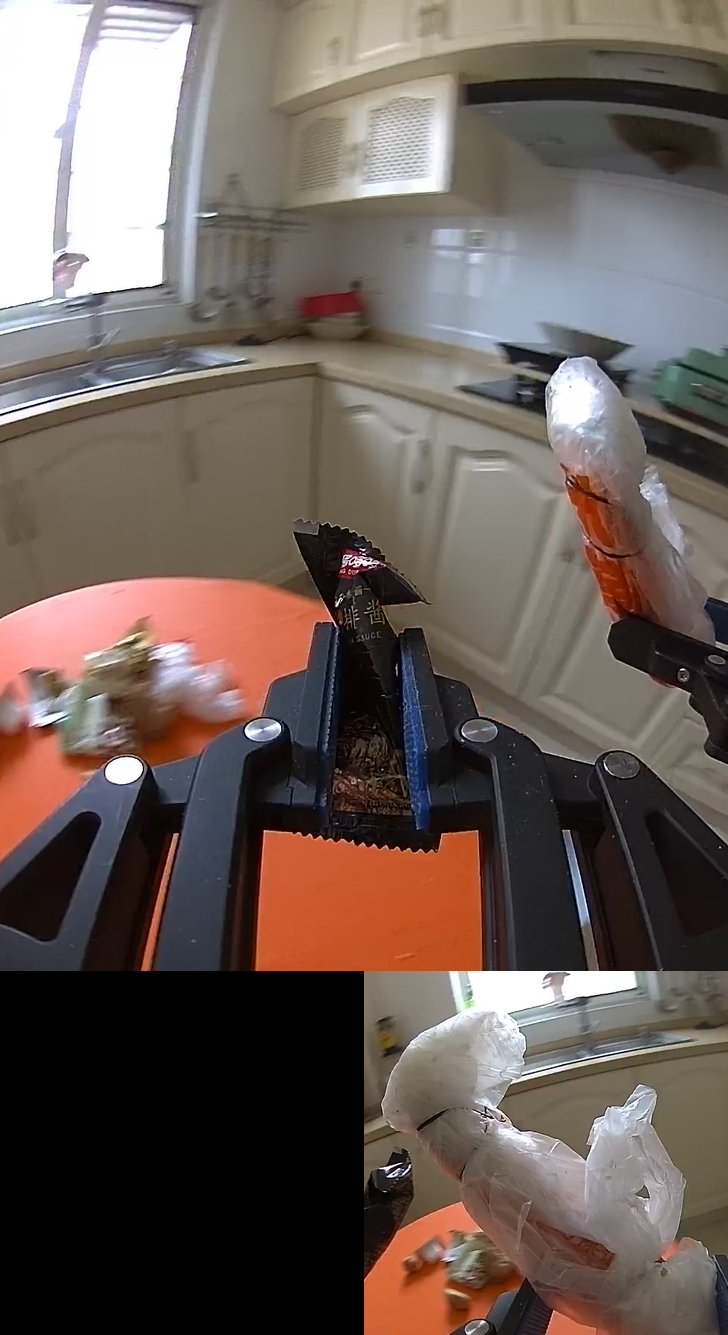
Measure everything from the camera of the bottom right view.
Operator: Tell me the distance between the camera and the point at 370,1137.
[A] 1.1 metres [B] 0.5 metres
Robot: A
Operator: Tell me the distance between the camera and the point at 698,980.
[A] 1.4 metres [B] 0.9 metres
Robot: A
Operator: Tell me the distance between the camera and the point at 594,1092.
[A] 1.1 metres [B] 1.7 metres
Robot: A
Operator: Tell me the distance between the camera and the point at 677,1310.
[A] 0.2 metres [B] 0.3 metres [C] 0.1 metres [D] 0.6 metres
Robot: C
Operator: Tell me the distance between the camera and the point at 581,1042.
[A] 1.5 metres [B] 0.9 metres
Robot: A
Operator: Tell me the distance between the camera and the point at 634,1033.
[A] 1.5 metres [B] 0.8 metres
Robot: A
Operator: What distance separates the point at 698,980 from the point at 581,1042?
[A] 1.5 metres [B] 6.9 metres [C] 3.2 metres [D] 0.7 metres
Robot: D
